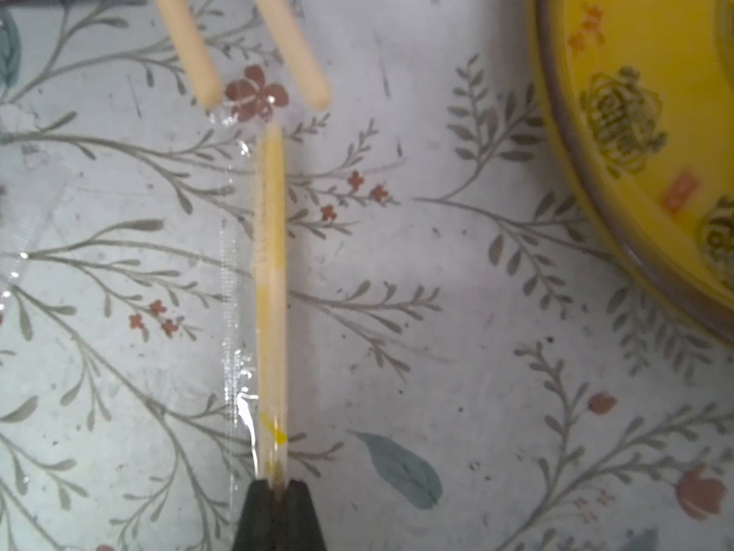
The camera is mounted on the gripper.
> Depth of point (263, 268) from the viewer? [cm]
10.0 centimeters
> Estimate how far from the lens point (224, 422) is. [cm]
10.0 centimeters
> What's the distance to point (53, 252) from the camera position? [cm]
9.0 centimeters
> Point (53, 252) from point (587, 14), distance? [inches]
5.5 inches
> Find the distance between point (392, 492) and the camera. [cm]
10.9 centimeters
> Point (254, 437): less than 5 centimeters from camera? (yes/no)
No
